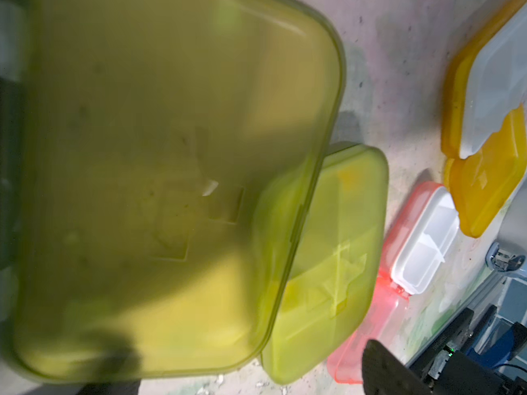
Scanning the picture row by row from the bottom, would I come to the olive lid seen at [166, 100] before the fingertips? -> No.
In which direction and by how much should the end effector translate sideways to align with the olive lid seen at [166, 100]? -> Roughly 2.3 cm left for the olive lid.
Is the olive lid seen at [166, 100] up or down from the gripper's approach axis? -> Shift up.
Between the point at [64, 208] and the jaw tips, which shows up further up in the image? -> The point at [64, 208] is further up in the image.
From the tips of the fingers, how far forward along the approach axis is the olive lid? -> 1.5 cm or so.
